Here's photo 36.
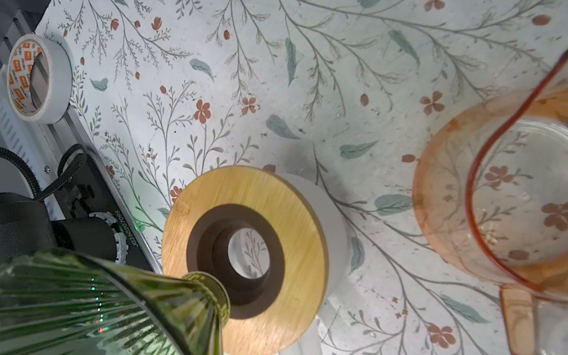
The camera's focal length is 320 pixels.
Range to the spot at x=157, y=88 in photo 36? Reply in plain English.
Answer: The depth is 30 cm.
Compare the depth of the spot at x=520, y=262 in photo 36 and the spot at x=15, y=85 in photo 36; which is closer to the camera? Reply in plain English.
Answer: That's the spot at x=520, y=262 in photo 36.
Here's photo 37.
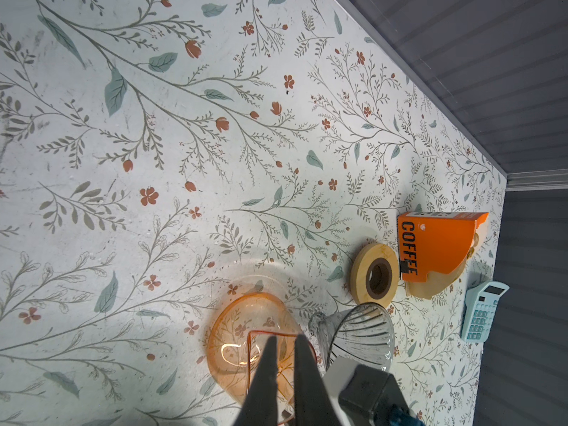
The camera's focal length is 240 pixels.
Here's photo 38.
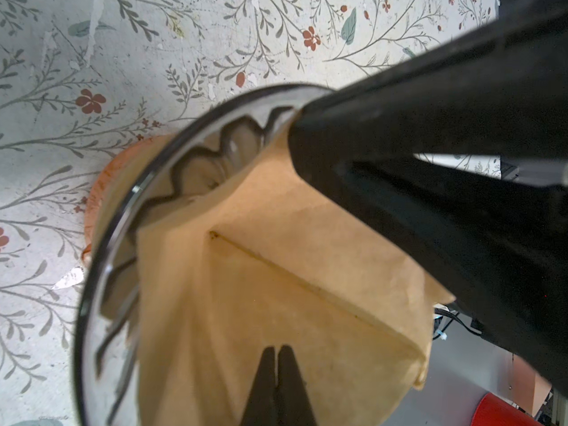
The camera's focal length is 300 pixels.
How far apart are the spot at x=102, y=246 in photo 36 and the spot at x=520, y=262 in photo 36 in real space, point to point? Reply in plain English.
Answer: That's roughly 33 cm.
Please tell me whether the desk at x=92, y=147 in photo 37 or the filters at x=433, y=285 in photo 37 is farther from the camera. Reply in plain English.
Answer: Looks like the filters.
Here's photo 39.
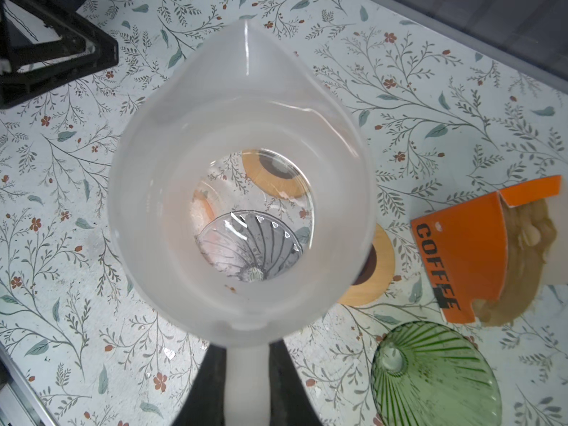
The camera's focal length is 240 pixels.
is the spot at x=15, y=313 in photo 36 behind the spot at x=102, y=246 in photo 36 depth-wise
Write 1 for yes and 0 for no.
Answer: 0
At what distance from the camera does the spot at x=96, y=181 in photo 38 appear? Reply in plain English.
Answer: 18 cm or so.
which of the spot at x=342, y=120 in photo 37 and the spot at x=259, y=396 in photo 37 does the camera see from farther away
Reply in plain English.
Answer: The spot at x=342, y=120 in photo 37.
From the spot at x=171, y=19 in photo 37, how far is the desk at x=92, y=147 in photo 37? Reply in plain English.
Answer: The distance is about 14 cm.
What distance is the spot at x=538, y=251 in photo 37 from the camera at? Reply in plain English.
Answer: Roughly 64 cm from the viewpoint.
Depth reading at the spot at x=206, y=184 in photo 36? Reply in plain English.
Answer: The spot at x=206, y=184 in photo 36 sits about 18 cm away.
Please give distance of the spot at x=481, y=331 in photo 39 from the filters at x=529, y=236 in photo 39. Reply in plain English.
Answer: That's roughly 13 cm.
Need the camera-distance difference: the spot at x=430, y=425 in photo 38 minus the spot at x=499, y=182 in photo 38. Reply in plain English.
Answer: It's 43 cm farther away.
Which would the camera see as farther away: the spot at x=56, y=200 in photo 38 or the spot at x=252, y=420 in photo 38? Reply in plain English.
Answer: It's the spot at x=56, y=200 in photo 38.
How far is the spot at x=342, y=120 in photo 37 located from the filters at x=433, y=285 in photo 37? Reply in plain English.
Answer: About 29 cm apart.
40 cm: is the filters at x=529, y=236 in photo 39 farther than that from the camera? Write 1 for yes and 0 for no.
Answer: 0
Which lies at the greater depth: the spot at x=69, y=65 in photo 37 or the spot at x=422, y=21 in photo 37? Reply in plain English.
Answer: The spot at x=422, y=21 in photo 37 is farther.
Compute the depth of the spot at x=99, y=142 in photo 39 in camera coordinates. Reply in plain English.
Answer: That's 34 cm.
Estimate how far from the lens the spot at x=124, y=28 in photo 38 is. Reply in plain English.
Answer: 18 cm or so.
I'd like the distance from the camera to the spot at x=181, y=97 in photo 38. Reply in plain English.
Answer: 20 cm or so.
